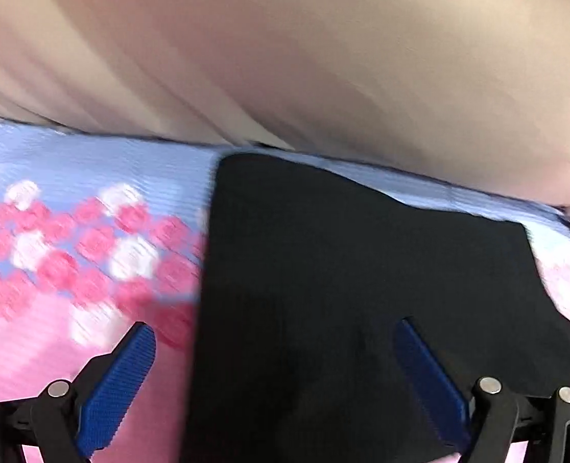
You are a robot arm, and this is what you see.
> Roughly how far is pixel (x=420, y=108) from the beige curtain-like cloth at (x=274, y=28) in the actual scene? Roughly is fine.
0.12 m.
